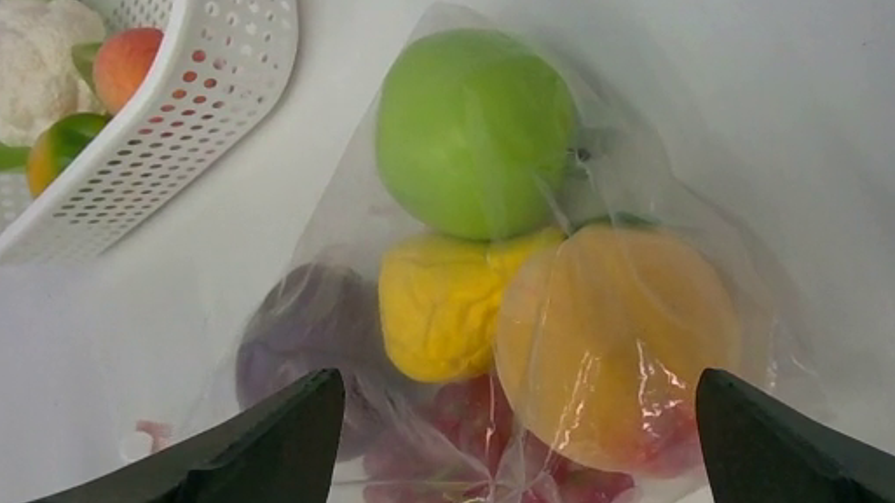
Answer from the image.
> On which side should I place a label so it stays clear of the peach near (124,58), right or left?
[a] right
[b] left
a
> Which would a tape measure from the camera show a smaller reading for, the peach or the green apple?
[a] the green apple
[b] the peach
a
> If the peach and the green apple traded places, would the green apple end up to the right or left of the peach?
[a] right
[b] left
b
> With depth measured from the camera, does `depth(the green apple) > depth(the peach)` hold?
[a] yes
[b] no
b
